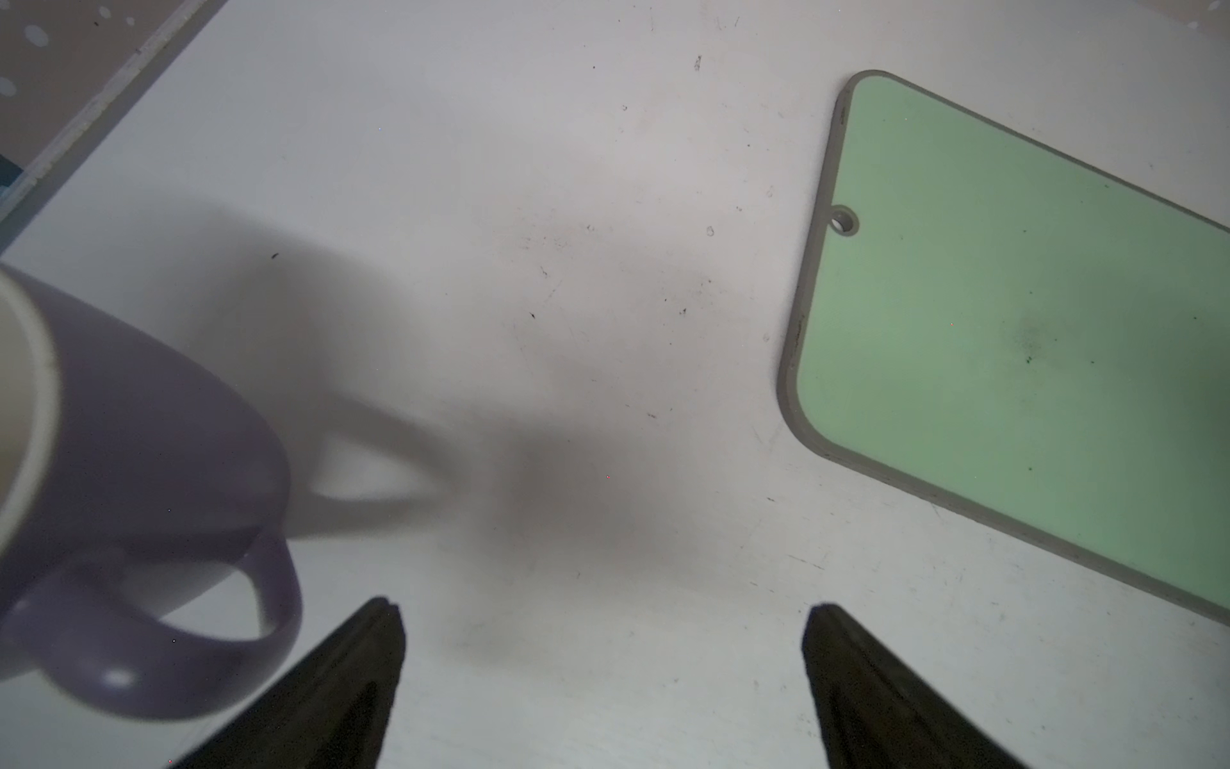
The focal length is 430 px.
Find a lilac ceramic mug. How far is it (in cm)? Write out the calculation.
Position in the image: (143, 466)
Edges: (150, 338), (150, 718)
Size in pixels = 718 − 338 = 380 px
Physical size ≈ 8.1 cm
Distance = focal length × physical size ÷ size in pixels = 430 × 8.1 ÷ 380 = 9.2 cm
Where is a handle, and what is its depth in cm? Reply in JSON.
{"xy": [134, 666], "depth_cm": 7.0}
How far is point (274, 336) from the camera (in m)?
0.182
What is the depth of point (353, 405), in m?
0.179
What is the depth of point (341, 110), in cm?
21.6
